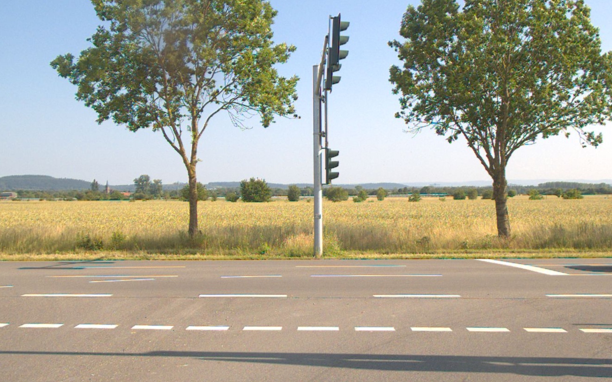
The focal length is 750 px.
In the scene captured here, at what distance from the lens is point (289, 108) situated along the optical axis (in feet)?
115

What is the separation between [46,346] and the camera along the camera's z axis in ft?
26.2

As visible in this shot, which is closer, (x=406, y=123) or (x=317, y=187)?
(x=317, y=187)

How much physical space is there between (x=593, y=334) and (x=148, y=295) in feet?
24.1

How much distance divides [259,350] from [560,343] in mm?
3286

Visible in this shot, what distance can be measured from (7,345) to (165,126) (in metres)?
27.0

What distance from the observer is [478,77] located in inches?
1302

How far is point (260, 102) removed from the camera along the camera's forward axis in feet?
109

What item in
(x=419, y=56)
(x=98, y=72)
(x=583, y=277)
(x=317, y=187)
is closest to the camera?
(x=583, y=277)

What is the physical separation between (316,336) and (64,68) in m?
24.7

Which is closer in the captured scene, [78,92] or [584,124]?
[584,124]

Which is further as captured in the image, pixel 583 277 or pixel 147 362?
pixel 583 277

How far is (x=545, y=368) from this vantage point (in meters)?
6.93

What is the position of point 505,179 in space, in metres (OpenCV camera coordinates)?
(8.91, -0.47, 33.26)

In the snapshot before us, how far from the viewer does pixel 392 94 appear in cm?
3559

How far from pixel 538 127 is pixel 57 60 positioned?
23081 mm

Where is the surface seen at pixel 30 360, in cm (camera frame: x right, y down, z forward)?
(-265, 156, 717)

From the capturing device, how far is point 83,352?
7.66m

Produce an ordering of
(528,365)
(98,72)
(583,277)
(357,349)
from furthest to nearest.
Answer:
(98,72)
(583,277)
(357,349)
(528,365)

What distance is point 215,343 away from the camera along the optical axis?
323 inches

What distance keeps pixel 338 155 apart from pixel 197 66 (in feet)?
34.9

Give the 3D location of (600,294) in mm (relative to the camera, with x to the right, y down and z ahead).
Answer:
(5095, 1716, 12837)

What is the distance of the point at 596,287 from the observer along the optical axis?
14.0 metres
